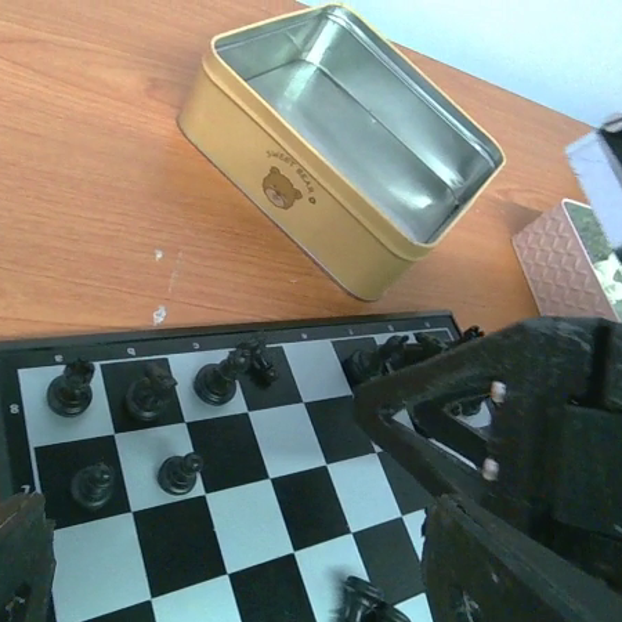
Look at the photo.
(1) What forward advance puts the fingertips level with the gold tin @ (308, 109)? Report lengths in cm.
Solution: 39 cm
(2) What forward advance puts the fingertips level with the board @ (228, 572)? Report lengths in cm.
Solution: 8 cm
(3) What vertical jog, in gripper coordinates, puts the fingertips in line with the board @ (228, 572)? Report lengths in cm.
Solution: down by 10 cm
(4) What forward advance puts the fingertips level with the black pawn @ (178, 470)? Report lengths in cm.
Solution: 10 cm
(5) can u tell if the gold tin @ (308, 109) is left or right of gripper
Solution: right
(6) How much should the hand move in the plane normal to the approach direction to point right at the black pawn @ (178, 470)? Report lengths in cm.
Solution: left by 2 cm; down by 6 cm
